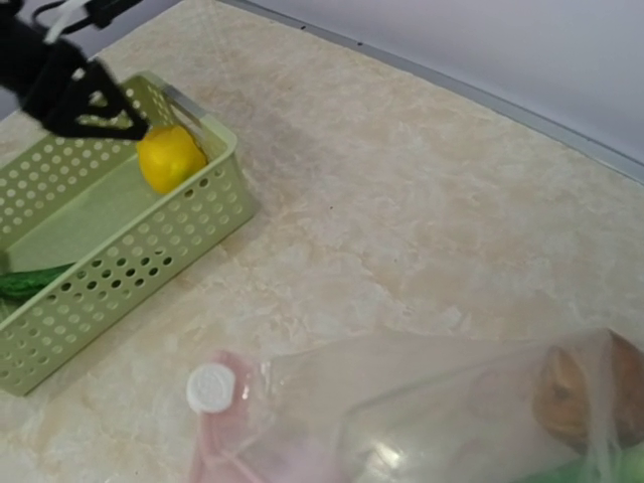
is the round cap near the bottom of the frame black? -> No, the round cap is white.
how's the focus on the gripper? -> A bit blurry
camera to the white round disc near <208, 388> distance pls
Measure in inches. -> about 14.4 inches
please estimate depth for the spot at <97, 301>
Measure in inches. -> about 15.3 inches
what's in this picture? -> A green perforated basket holding a yellow item and a dark green one sits on a marbled beige surface, with a clear plastic bag in front and a black gripper at the top left.
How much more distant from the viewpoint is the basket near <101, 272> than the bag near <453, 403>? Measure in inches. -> about 2.1 inches
